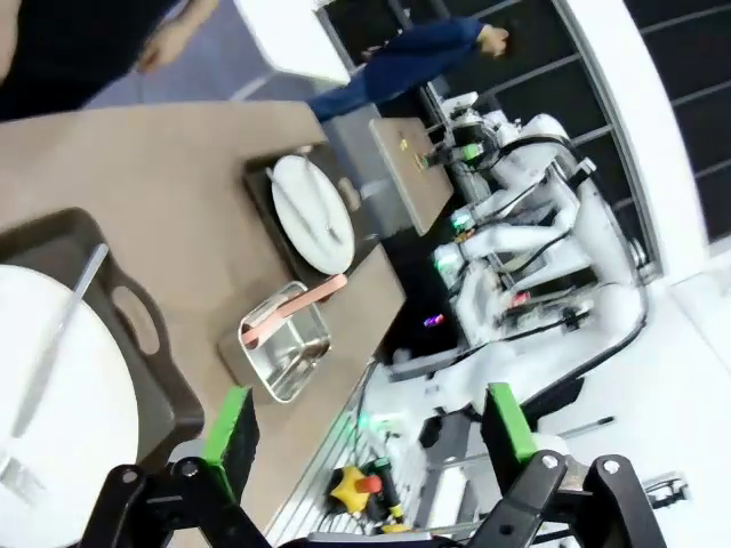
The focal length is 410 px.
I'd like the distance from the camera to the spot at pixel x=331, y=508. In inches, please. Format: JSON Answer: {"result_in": 31.4}
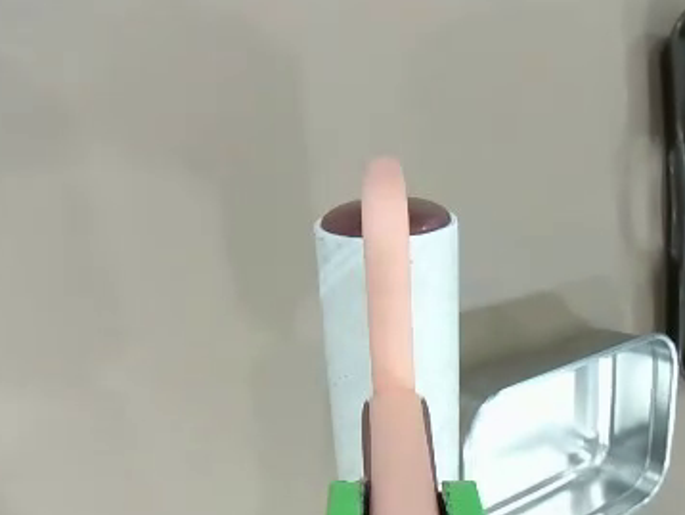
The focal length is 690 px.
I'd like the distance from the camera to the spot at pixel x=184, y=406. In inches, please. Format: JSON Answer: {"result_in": 12.7}
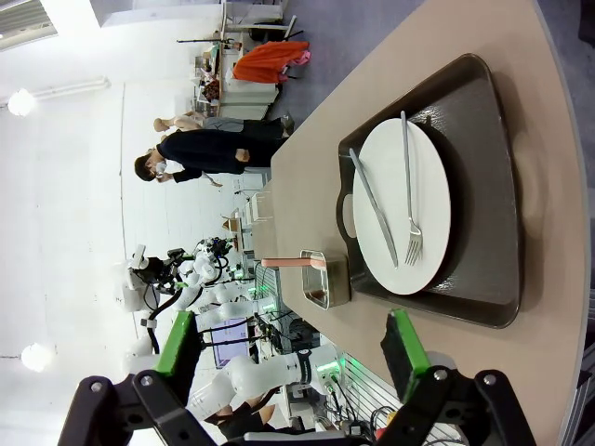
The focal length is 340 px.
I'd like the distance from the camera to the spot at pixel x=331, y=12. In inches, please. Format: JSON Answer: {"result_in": 98.1}
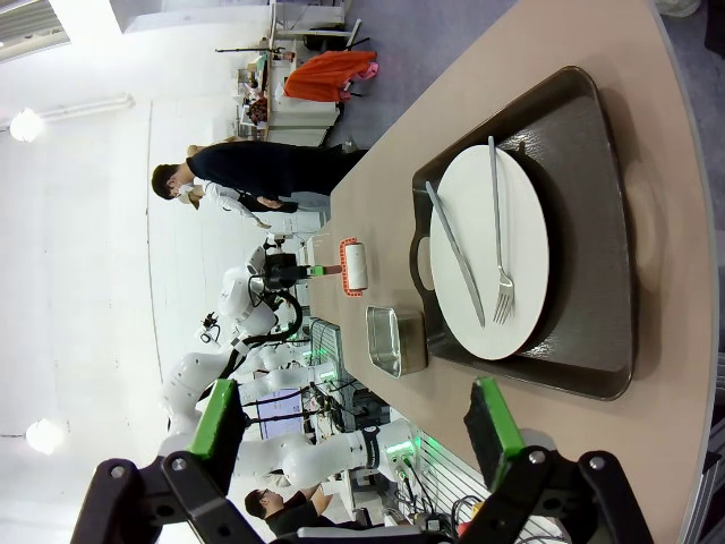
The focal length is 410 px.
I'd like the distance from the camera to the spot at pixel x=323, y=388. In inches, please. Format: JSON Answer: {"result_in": 92.2}
